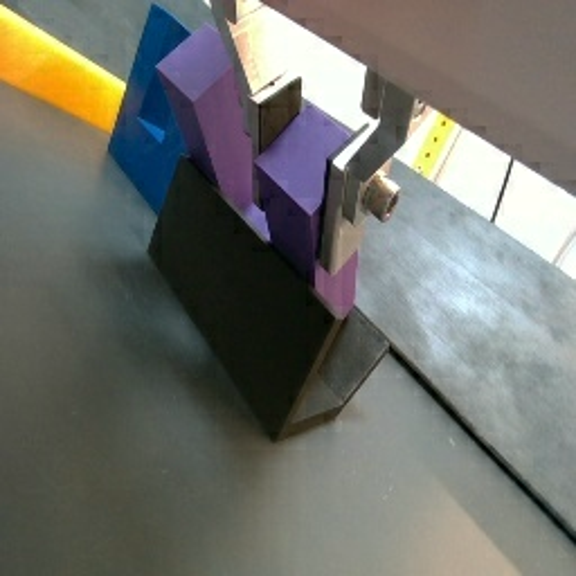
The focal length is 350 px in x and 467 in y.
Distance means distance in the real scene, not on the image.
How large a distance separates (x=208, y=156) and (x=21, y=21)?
23.2cm

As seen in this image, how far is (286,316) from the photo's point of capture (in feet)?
0.49

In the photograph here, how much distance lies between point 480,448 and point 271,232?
0.26 metres

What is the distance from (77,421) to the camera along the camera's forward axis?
103mm

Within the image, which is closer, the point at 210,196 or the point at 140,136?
the point at 210,196

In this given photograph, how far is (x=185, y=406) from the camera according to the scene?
0.13m

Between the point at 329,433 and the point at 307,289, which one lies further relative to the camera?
the point at 329,433

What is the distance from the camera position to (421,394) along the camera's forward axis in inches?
12.53

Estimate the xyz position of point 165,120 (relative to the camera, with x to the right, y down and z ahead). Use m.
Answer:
(-0.100, -0.110, 0.302)

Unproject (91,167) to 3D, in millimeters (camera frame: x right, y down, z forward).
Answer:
(-140, -68, 257)

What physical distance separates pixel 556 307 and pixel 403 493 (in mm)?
297

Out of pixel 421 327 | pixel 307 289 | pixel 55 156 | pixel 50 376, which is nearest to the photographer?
pixel 50 376

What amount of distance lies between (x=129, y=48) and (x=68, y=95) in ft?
0.53

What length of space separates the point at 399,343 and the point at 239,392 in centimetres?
23.8

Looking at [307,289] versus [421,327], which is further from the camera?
[421,327]

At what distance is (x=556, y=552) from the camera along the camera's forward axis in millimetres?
234

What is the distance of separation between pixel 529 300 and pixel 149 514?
1.331 ft

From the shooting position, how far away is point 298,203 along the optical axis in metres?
0.12

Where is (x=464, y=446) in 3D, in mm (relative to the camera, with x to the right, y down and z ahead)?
(149, 95, 283)

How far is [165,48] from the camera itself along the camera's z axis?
10.86 inches

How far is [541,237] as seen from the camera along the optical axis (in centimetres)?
54.0

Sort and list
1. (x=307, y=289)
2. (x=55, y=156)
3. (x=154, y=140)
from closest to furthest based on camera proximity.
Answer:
(x=307, y=289) → (x=55, y=156) → (x=154, y=140)

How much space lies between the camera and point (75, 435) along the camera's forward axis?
0.10m
